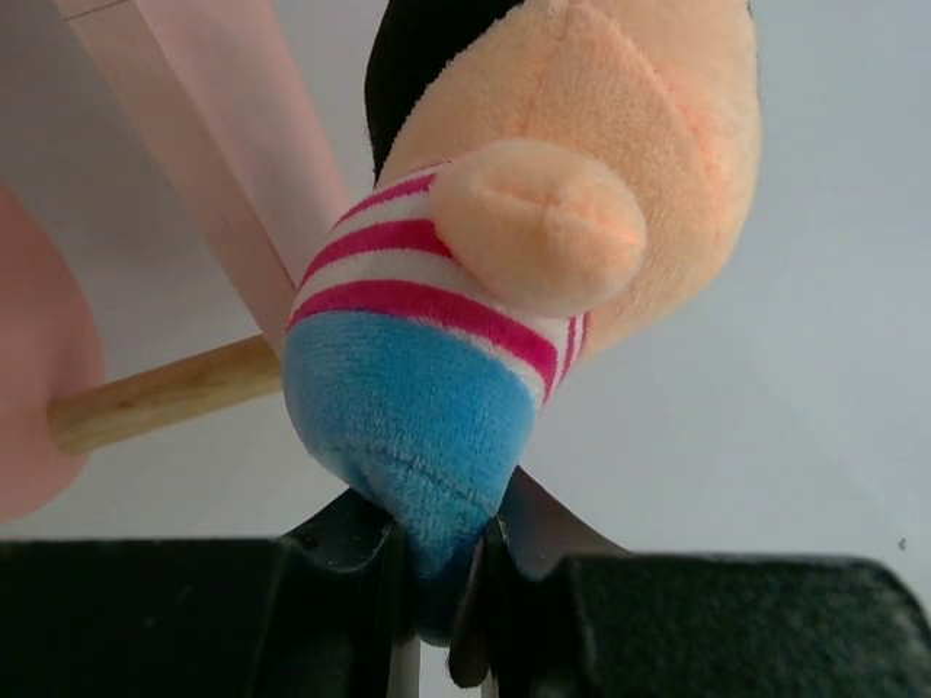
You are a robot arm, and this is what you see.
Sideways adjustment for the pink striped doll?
Right: 0.6 centimeters.
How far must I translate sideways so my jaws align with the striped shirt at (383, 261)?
Left: 1.0 centimeters.
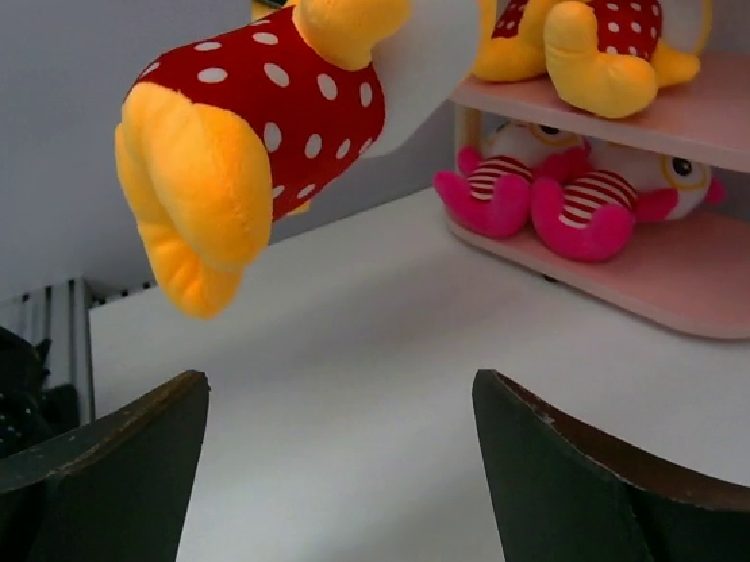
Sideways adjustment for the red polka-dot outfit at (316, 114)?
Left: 0.8 centimeters.
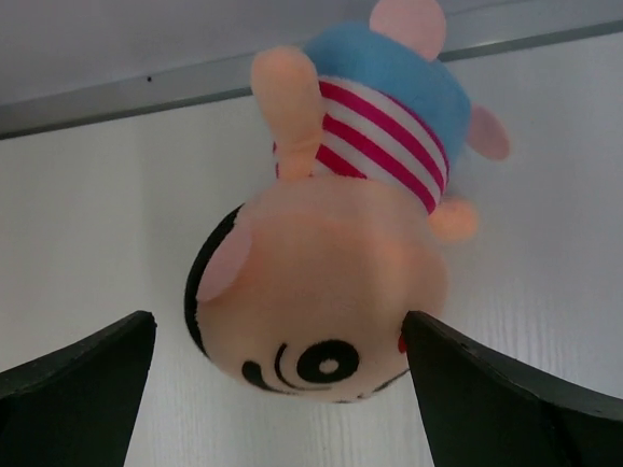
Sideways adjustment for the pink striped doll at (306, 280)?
Right: 0.9 centimeters.
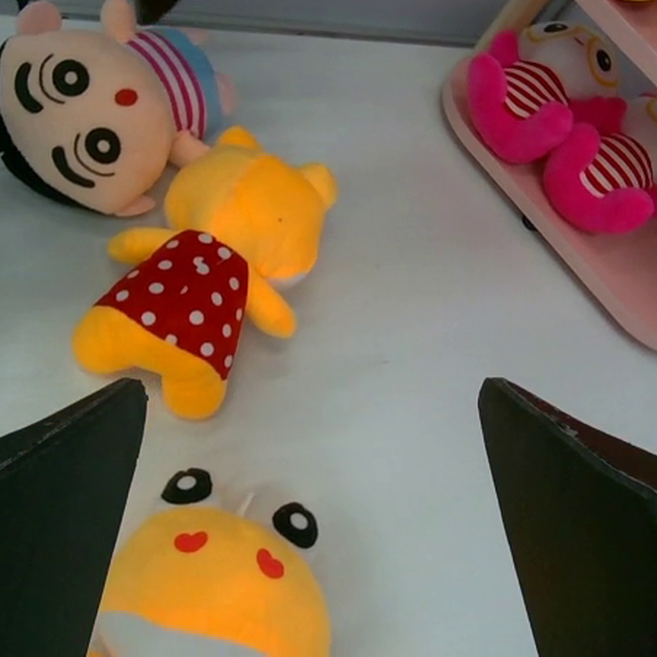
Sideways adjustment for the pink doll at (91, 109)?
Left: 13.6 centimeters.
